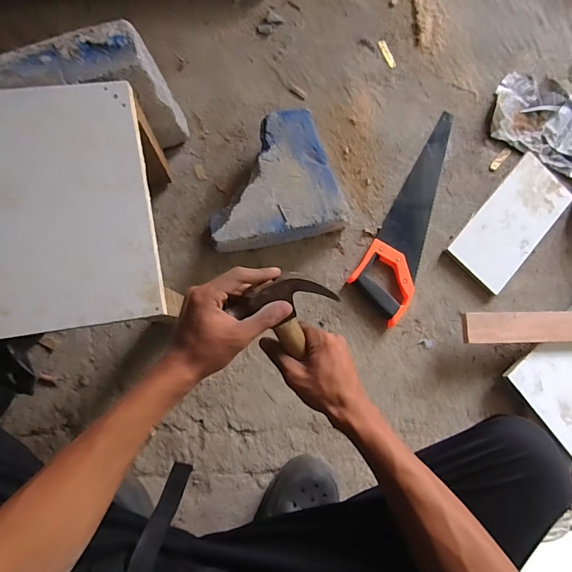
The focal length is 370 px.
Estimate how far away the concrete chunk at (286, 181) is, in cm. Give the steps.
Endpoints: (278, 110), (278, 245)
Actual span: about 23.9 cm
Apparent span = 245 - 110 = 135 px
Depth = focal length * actual span / apparent span = 370 * 23.9 / 135 = 65.5 cm
